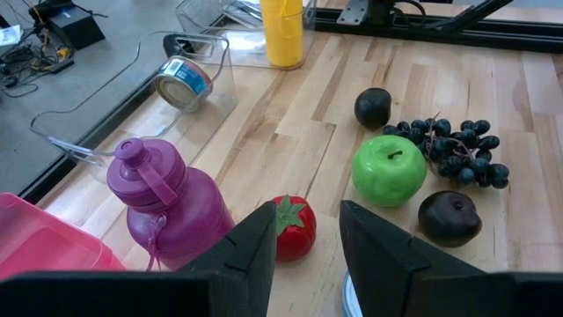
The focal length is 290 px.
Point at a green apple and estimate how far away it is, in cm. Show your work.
Position in the image: (390, 163)
Opposite edges: (352, 171), (426, 171)
Span in pixels = 426 - 352 = 74 px
True span ≈ 7.7 cm
Distance = focal length × true span / span in pixels = 290 × 7.7 / 74 = 30.2 cm
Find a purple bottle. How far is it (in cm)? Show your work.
Position in the image: (179, 216)
Opposite edges: (127, 216), (208, 176)
Span in pixels = √((208 - 127)² + (216 - 176)²) = 90 px
True span ≈ 6.5 cm
Distance = focal length × true span / span in pixels = 290 × 6.5 / 90 = 20.9 cm
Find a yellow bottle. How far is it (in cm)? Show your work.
Position in the image: (290, 36)
Opposite edges: (265, 33), (302, 33)
Span in pixels = 302 - 265 = 37 px
True span ≈ 6.7 cm
Distance = focal length × true span / span in pixels = 290 × 6.7 / 37 = 52.5 cm
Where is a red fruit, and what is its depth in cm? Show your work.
Position in the image: (296, 215)
Opposite edges: (293, 197), (297, 258)
Span in pixels = √((297 - 293)² + (258 - 197)²) = 61 px
True span ≈ 6.1 cm
Distance = focal length × true span / span in pixels = 290 × 6.1 / 61 = 29.0 cm
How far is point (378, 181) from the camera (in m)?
0.30
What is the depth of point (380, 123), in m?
0.41
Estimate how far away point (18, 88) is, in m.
2.29
